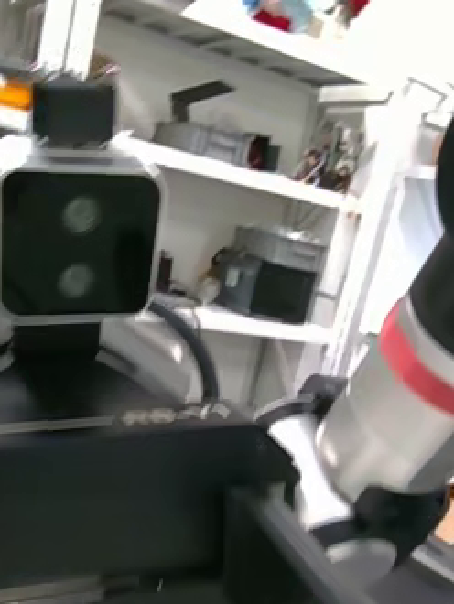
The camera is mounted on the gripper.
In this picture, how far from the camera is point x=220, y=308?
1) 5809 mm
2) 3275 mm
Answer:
2) 3275 mm
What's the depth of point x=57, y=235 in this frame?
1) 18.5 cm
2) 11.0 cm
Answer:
1) 18.5 cm
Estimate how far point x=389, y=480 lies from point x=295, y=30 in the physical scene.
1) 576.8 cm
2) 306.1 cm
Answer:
2) 306.1 cm
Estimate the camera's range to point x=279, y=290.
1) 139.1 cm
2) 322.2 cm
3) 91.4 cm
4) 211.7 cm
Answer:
2) 322.2 cm
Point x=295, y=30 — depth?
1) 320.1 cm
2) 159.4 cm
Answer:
1) 320.1 cm
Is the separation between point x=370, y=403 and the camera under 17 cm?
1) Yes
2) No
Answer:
2) No
